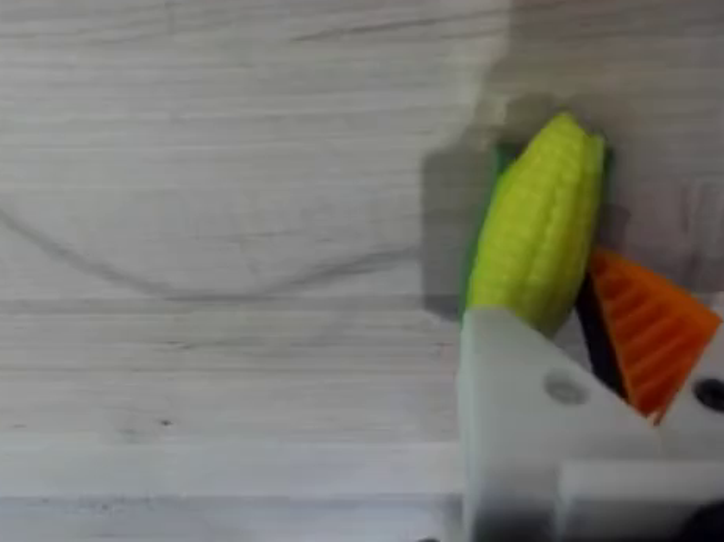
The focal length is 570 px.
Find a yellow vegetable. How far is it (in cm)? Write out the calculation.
Pixel: (543, 213)
Edge pixels: (490, 204), (593, 235)
Size in the image = sqrt((593 - 490)^2 + (235 - 204)^2) = 108 px
True size: about 3.5 cm
Distance = focal length * true size / size in the image = 570 * 3.5 / 108 = 18.5 cm
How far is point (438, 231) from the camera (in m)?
0.20
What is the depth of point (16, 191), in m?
0.19
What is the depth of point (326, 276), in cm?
20.8
